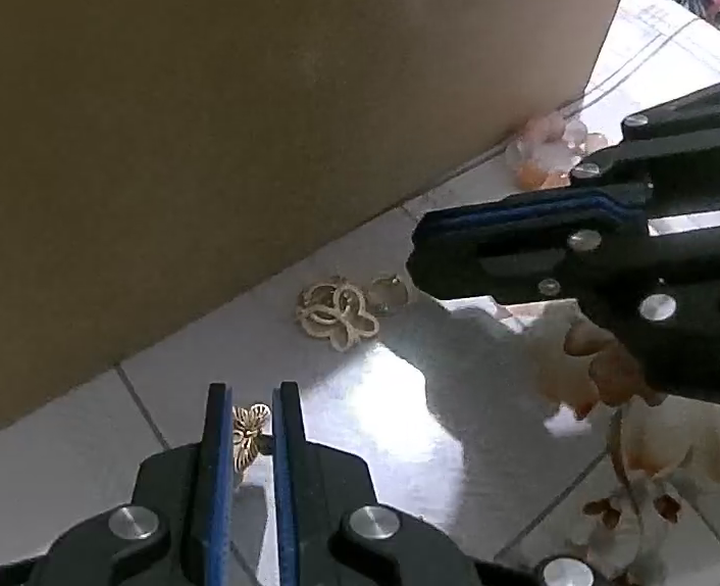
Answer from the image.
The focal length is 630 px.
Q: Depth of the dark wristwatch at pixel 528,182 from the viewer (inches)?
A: not in frame
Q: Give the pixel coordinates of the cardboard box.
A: 97,91
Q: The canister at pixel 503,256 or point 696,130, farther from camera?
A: not visible
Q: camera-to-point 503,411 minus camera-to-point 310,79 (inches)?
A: 1.5 inches
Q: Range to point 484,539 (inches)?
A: 5.4 inches
